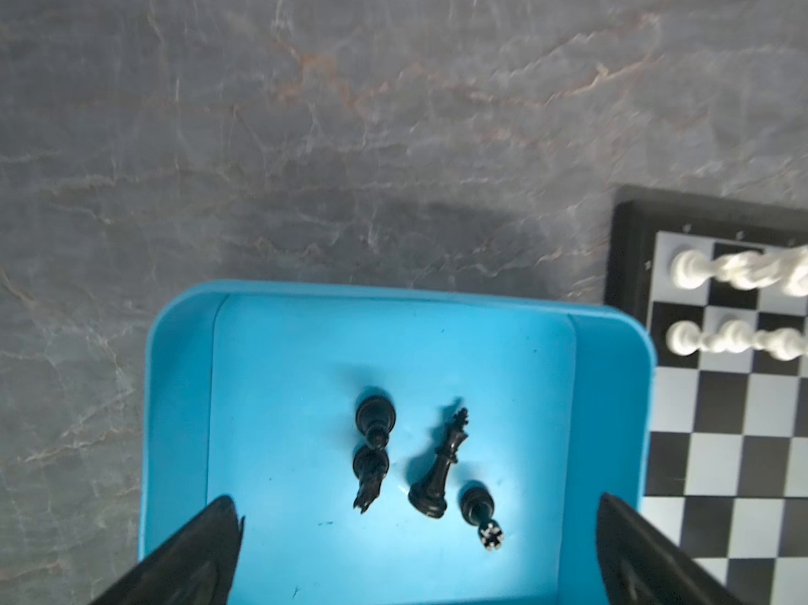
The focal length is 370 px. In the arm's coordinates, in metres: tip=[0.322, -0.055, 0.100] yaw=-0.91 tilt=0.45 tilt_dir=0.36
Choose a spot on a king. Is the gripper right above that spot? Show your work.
King: pixel (441, 468)
Where the gripper would land: (390, 408)
Gap right in the picture ≈ 0.024 m
Gap up in the picture ≈ -0.028 m
Picture right, in the arm's axes = (cos(yaw), sin(yaw)) = (cos(-0.91), sin(-0.91)) = (0.614, -0.790)
Picture up, in the arm's axes = (-sin(yaw), cos(yaw)) = (0.790, 0.614)
Move = gap right × picture right + gap up × picture up = 0.024 × (0.614, -0.790) + (-0.028) × (0.790, 0.614) = (-0.007, -0.036) m
Target = tip + move = (0.322, -0.055) + (-0.007, -0.036) = (0.315, -0.091) m
Distance to move = √((-0.007)² + (-0.036)²) = 0.037 m
Lined up (within 0.02 m)? 0.037 ≥ 0.02, so no
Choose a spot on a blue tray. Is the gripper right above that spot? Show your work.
Blue tray: pixel (181, 401)
Where the gripper would land: (390, 408)
Gap right in the picture ≈ -0.082 m
Gap up in the picture ≈ 0.014 m
Picture right, in the arm's axes = (cos(yaw), sin(yaw)) = (cos(-0.91), sin(-0.91)) = (0.614, -0.790)
Picture up, in the arm's axes = (-sin(yaw), cos(yaw)) = (0.790, 0.614)
Move = gap right × picture right + gap up × picture up = -0.082 × (0.614, -0.790) + 0.014 × (0.790, 0.614) = (-0.039, 0.073) m
Target = tip + move = (0.322, -0.055) + (-0.039, 0.073) = (0.283, 0.018) m
Distance to move = √((-0.039)² + 0.073²) = 0.083 m
Lined up (within 0.02 m)? 0.083 ≥ 0.02, so no
